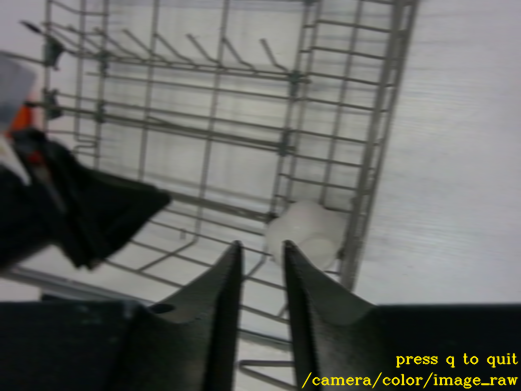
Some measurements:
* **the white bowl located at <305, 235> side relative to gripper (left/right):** Right.
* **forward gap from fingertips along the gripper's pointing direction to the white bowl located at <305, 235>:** 11.8 cm.
